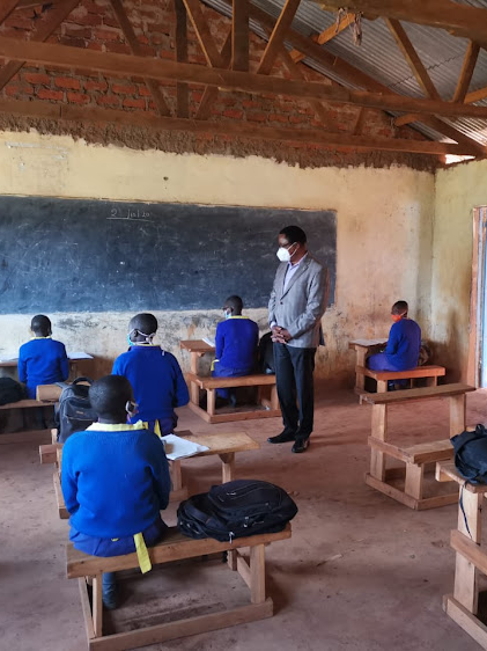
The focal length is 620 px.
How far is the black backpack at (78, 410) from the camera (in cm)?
334.6
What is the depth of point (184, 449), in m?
3.112
